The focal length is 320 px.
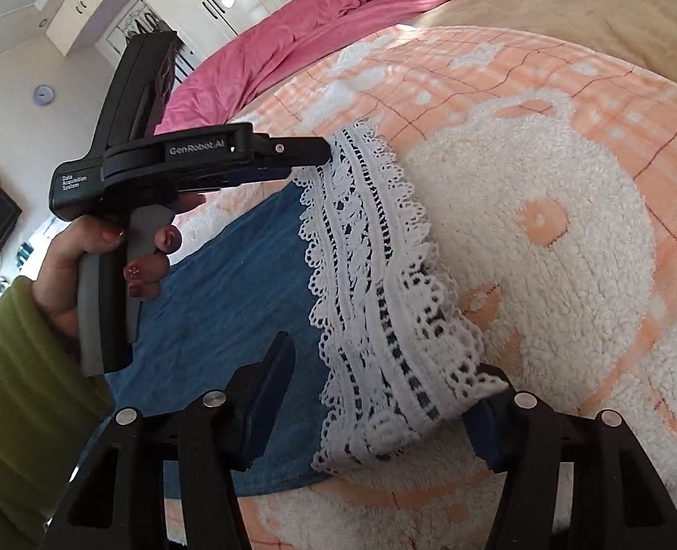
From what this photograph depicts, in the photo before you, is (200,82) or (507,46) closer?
(507,46)

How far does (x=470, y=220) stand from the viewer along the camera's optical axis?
0.443 ft

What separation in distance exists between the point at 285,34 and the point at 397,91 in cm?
60.4

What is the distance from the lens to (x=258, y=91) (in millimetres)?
722

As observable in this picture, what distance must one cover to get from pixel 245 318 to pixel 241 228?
0.278ft

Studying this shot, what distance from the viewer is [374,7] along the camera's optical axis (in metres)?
0.514

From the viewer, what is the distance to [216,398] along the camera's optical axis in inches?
3.05

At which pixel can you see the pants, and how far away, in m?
[243,294], 0.196 m

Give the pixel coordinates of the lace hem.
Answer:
(376, 294)

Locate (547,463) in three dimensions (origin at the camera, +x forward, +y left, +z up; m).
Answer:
(0.048, -0.044, -0.042)

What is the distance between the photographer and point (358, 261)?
0.463 ft

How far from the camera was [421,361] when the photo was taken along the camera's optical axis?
8.6 cm

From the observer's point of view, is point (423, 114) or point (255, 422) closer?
point (255, 422)

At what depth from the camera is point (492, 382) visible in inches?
3.04

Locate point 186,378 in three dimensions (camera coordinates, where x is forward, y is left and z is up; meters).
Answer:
(0.195, 0.108, -0.073)

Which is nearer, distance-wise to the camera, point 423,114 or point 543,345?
point 543,345

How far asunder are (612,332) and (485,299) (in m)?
0.052

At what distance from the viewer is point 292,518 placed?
0.382 feet

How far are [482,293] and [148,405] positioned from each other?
0.836 ft
